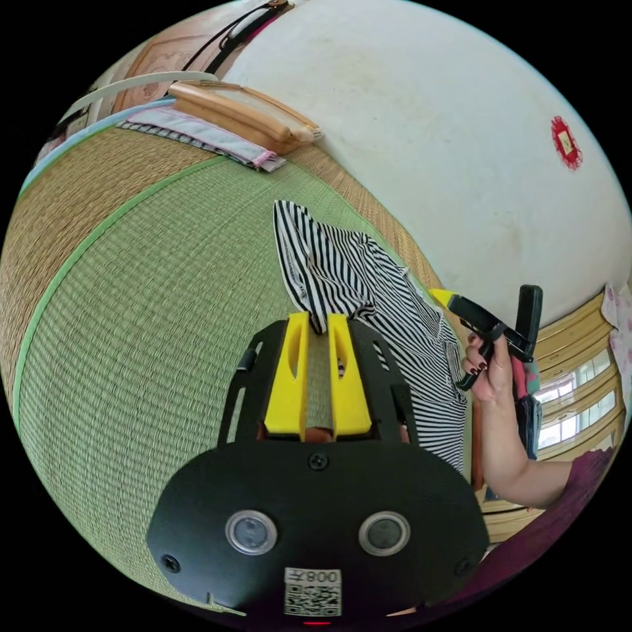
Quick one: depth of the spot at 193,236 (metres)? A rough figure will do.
Approximately 0.16 metres
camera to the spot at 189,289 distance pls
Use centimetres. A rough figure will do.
Approximately 15 centimetres
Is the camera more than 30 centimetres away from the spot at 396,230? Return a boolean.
True
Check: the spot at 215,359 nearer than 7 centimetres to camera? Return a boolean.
False
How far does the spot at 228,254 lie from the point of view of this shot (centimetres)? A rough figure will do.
Approximately 18 centimetres
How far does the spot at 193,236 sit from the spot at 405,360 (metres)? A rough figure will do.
Approximately 0.41 metres
